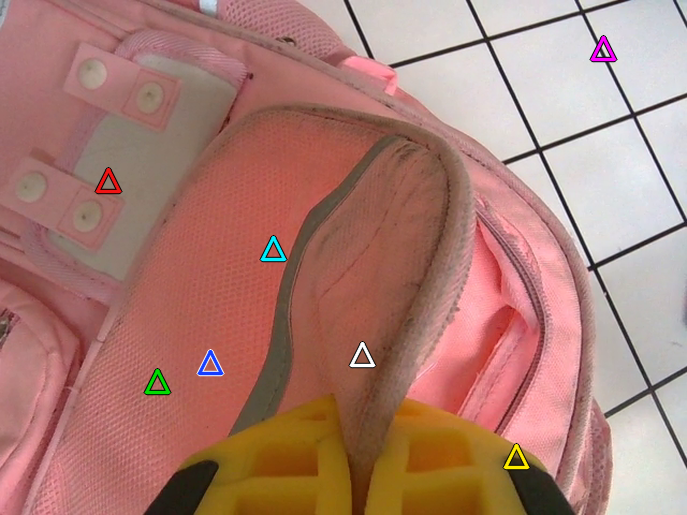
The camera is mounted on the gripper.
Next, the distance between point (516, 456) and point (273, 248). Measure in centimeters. 13.3
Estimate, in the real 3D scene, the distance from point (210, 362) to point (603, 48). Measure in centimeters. 40.4
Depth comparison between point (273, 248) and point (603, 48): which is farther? point (603, 48)
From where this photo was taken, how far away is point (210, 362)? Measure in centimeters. 17.7
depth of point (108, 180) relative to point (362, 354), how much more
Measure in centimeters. 14.4
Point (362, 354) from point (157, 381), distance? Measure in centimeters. 13.3
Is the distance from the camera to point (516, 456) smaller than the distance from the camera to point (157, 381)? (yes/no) Yes.
